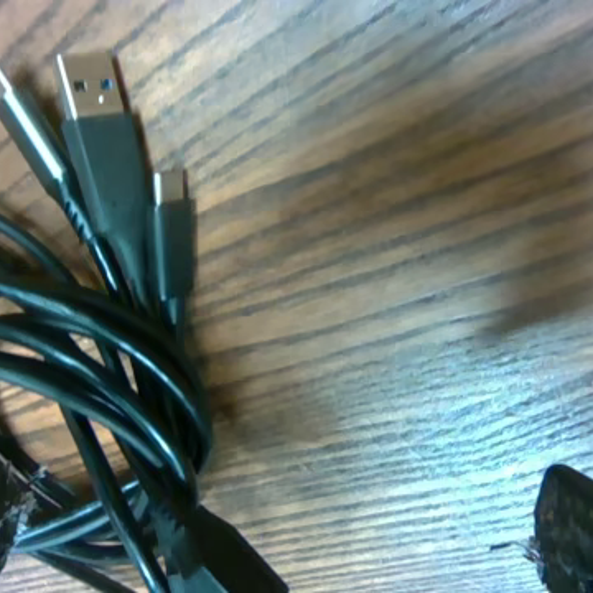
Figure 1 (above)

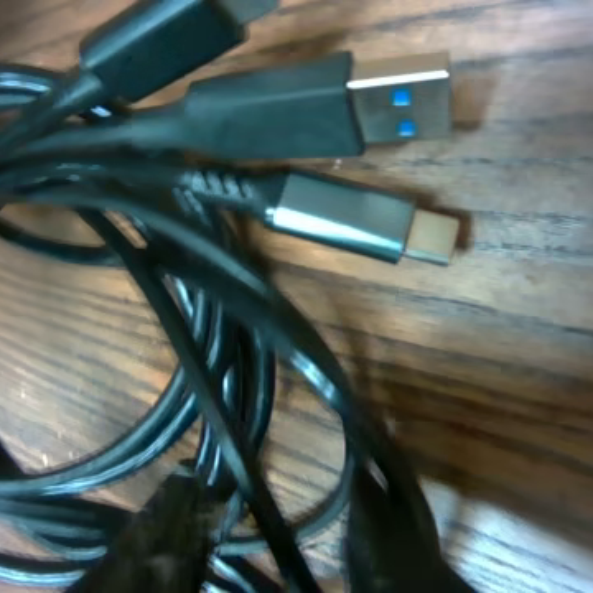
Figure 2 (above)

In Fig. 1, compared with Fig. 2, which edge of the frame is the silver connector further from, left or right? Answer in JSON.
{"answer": "right"}
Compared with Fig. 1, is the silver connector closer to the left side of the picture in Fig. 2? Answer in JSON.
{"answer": "no"}
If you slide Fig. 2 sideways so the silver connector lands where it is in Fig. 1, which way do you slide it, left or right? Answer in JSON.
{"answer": "left"}
